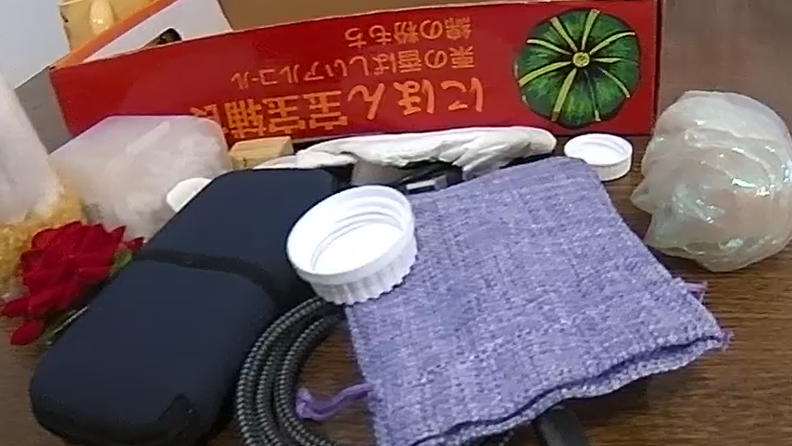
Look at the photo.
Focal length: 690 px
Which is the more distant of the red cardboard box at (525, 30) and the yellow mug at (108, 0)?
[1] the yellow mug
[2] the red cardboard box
1
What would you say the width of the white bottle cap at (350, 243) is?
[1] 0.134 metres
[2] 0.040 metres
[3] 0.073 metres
2
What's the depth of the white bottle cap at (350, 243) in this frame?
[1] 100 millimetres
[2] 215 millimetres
2
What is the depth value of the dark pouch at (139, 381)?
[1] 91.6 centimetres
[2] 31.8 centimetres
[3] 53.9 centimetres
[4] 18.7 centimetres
4
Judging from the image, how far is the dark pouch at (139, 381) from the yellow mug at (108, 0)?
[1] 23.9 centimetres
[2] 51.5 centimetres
2
